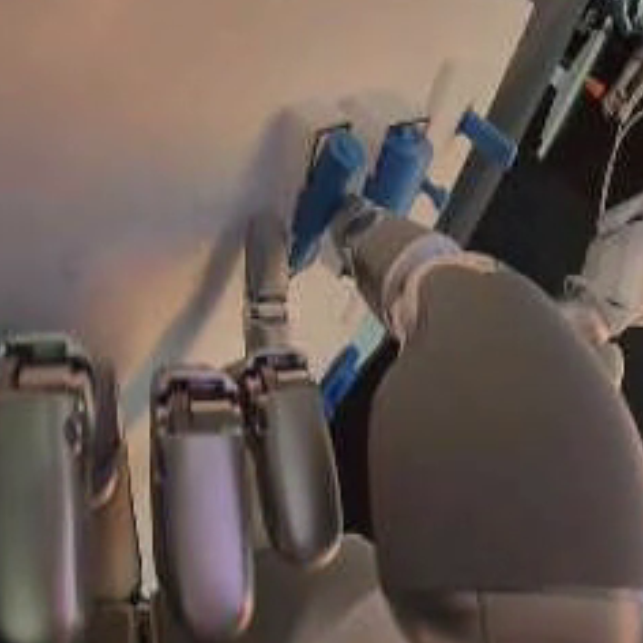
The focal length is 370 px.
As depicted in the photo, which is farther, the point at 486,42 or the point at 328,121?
the point at 486,42

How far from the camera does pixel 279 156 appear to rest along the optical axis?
0.397 feet

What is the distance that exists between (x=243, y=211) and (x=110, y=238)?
0.161 ft

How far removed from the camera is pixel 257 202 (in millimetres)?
126

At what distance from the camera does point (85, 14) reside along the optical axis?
5.1 centimetres

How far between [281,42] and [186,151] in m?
0.037

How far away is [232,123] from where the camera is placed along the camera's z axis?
0.318 ft

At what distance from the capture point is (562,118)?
1369 mm

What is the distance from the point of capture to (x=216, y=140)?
95 millimetres

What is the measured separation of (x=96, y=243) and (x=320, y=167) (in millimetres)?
69

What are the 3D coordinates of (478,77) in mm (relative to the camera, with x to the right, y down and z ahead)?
(112, -142, 227)

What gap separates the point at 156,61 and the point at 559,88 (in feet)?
5.951

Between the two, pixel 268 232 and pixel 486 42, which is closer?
pixel 268 232

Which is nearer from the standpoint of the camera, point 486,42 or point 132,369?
point 132,369

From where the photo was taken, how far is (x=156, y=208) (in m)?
0.092

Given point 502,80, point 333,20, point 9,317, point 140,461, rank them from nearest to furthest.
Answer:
point 9,317
point 333,20
point 140,461
point 502,80

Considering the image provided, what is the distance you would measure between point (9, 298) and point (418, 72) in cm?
17.7

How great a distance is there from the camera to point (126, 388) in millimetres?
119

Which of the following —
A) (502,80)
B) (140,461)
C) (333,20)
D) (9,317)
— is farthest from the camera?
(502,80)

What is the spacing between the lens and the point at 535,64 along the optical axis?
1.219 ft

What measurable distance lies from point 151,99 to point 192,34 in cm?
1.5

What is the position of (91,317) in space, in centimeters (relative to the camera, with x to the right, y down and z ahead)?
(-6.4, -0.1, 9.1)

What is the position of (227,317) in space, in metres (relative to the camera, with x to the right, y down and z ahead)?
(-0.039, -0.001, 0.151)
